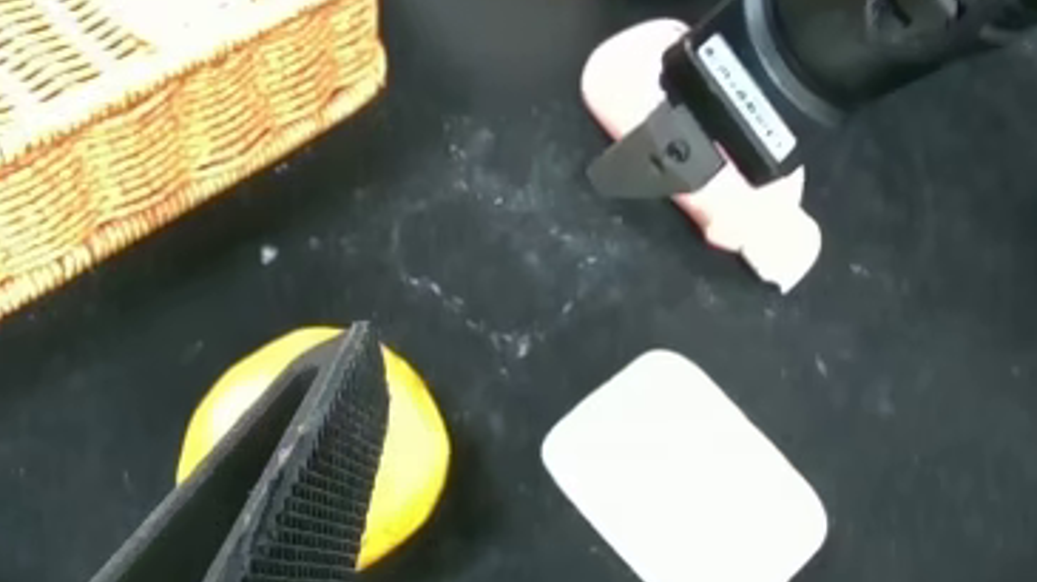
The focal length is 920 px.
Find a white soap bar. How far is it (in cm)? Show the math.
Pixel: (697, 501)
Opposite edges: (620, 552), (753, 429)
Size in pixels = √((753 - 620)² + (552 - 429)²) = 181 px
Physical size ≈ 6.2 cm
Depth = focal length × physical size / size in pixels = 920 × 6.2 / 181 = 31.5 cm
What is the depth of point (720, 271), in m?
0.352
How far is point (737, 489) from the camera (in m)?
0.303
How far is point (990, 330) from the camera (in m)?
0.373
